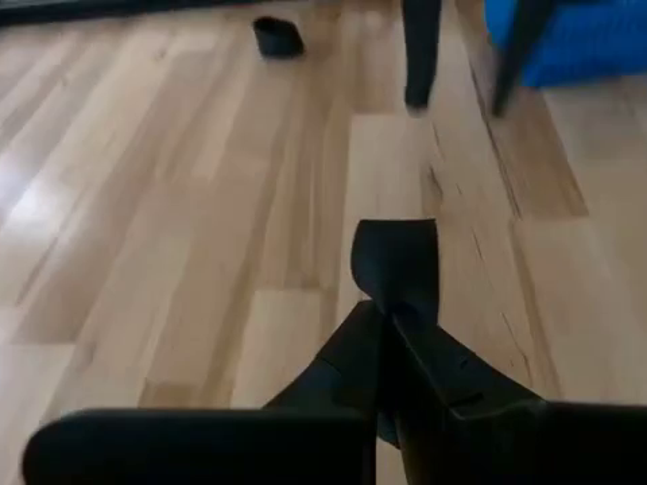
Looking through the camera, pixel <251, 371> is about 19.9 centimeters away.
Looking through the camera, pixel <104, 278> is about 24.7 centimeters away.
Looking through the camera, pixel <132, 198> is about 28.7 centimeters away.
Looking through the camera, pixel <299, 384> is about 6.4 centimeters away.
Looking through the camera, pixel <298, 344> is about 20.4 centimeters away.
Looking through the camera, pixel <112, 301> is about 23.6 centimeters away.
